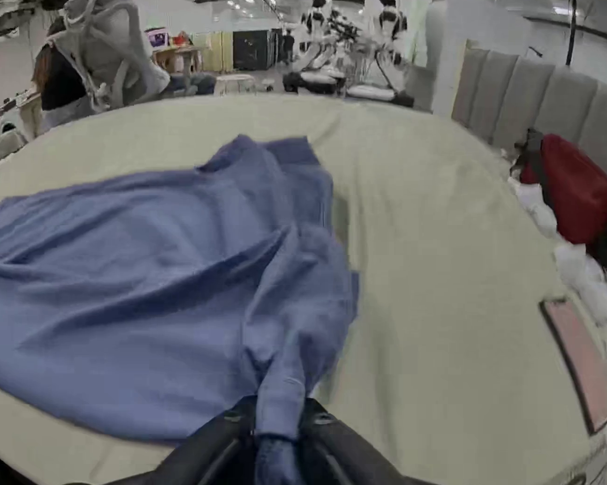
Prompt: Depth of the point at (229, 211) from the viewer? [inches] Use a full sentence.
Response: Relative to the camera, the point at (229, 211) sits at a depth of 10.5 in.

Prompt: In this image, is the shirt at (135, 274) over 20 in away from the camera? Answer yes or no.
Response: no

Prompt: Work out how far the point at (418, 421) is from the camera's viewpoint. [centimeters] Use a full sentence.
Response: Along the camera's viewing axis, the point at (418, 421) is 13.3 cm out.

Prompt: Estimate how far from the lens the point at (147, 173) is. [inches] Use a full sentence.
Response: Measured from the camera, the point at (147, 173) is 13.2 in away.

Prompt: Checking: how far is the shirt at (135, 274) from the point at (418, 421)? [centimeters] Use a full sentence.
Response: Between the shirt at (135, 274) and the point at (418, 421), the distance is 24.7 cm.

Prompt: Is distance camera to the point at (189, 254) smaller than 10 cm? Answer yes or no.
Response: no

